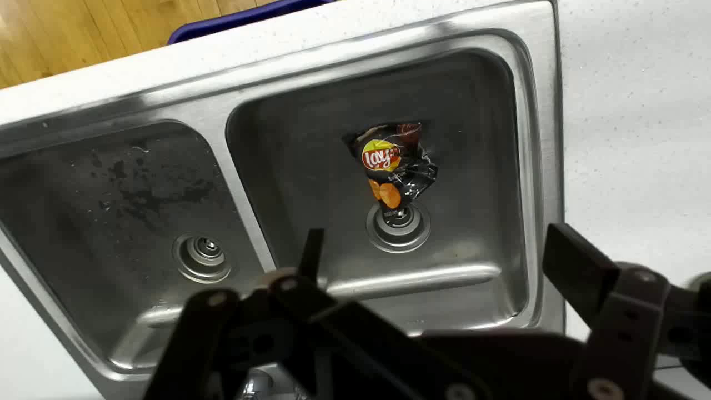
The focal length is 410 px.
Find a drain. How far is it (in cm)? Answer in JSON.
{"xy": [398, 235], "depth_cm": 73.1}
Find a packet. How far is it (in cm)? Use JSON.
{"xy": [389, 150], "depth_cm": 60.7}
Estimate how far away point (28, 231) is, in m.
0.635
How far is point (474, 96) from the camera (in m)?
0.590
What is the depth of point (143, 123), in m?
0.513
